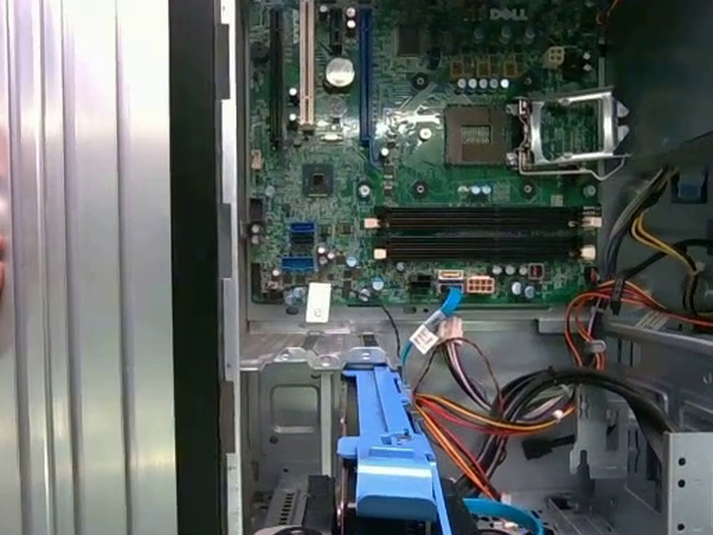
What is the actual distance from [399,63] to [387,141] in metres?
0.054

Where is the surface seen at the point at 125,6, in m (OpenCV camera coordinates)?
(-0.167, -0.189, 0.401)

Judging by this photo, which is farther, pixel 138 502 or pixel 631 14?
pixel 138 502

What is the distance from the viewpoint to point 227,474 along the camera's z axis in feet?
0.769

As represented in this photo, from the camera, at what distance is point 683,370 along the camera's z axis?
0.287 meters

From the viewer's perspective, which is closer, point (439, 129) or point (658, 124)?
point (658, 124)

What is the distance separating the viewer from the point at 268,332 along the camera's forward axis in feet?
1.274

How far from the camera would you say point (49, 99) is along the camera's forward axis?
40.0 centimetres

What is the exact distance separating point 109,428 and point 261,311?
14.7 centimetres

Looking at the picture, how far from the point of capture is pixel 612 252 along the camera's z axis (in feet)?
1.245

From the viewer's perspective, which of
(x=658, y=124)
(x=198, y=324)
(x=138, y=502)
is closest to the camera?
(x=198, y=324)

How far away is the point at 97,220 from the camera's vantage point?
0.401 metres

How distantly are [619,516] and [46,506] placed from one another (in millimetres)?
409

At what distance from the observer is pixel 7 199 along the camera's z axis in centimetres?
40.0

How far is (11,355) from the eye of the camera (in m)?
0.399

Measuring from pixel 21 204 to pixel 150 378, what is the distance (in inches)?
6.28

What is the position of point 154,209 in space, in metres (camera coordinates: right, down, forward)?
(-0.147, -0.043, 0.401)

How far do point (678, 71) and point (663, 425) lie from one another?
0.635 ft

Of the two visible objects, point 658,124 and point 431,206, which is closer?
point 658,124

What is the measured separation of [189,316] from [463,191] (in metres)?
0.226

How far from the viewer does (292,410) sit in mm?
399

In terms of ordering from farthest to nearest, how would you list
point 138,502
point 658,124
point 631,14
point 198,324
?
point 138,502
point 631,14
point 658,124
point 198,324

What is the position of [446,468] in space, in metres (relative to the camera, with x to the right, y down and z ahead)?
(0.066, 0.148, 0.397)
